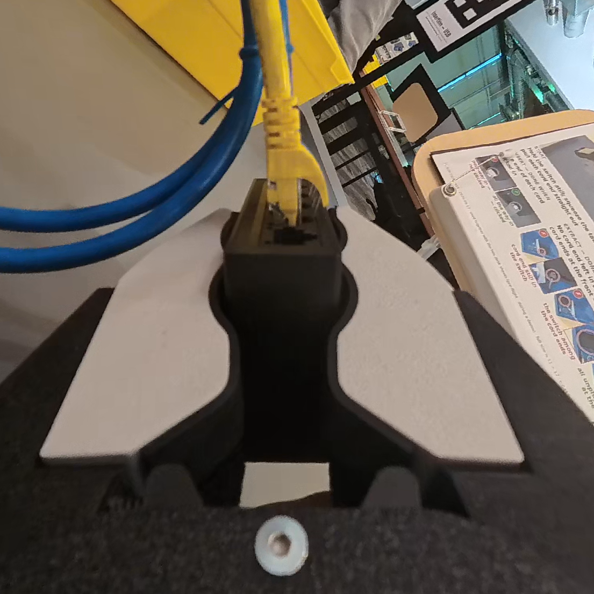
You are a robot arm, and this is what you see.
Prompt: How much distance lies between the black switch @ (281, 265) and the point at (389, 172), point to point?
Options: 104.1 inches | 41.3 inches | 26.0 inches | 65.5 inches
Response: 104.1 inches

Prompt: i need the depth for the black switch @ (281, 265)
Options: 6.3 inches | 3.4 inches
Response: 3.4 inches

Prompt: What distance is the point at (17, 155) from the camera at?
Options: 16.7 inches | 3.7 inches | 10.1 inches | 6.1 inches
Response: 6.1 inches

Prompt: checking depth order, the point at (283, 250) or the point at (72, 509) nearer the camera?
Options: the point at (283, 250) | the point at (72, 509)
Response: the point at (72, 509)

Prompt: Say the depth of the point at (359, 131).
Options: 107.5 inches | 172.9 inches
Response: 107.5 inches

